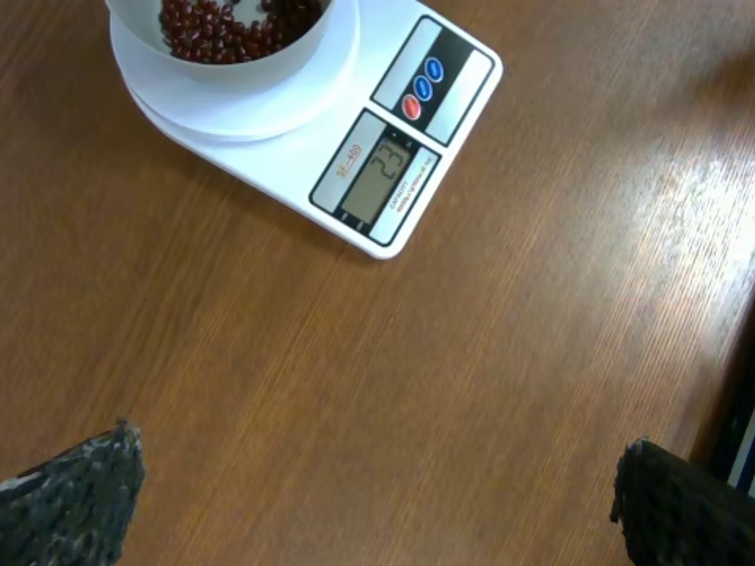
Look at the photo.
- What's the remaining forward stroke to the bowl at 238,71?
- About 0.193 m.
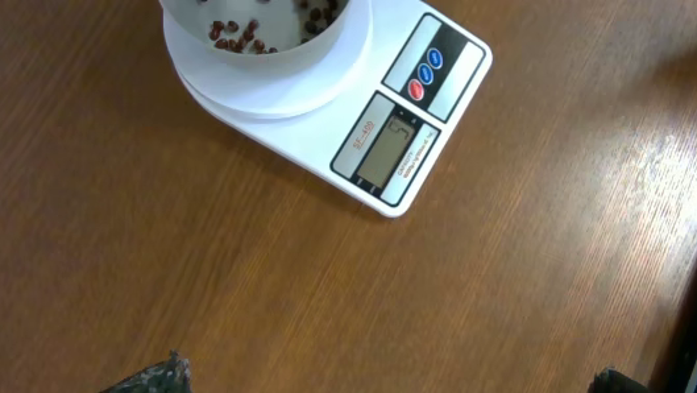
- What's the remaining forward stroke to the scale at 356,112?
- About 0.240 m.
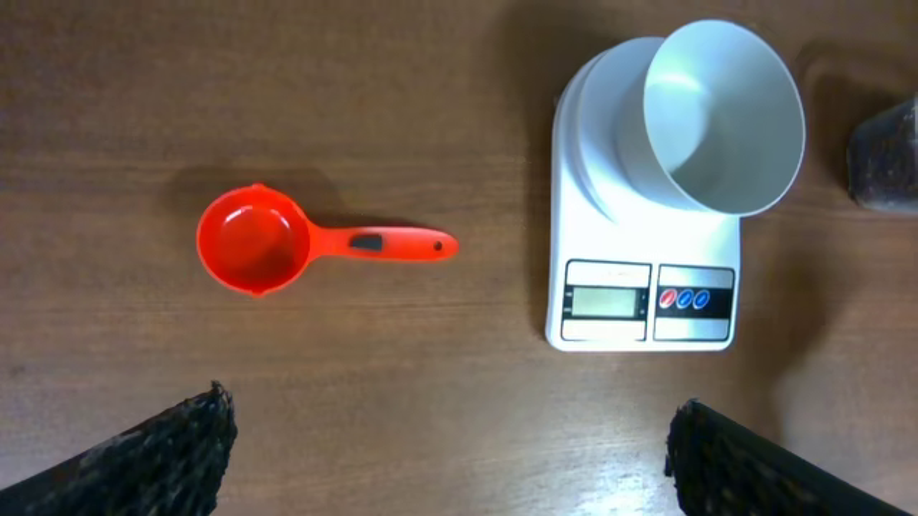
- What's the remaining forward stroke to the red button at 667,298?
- About 0.217 m.
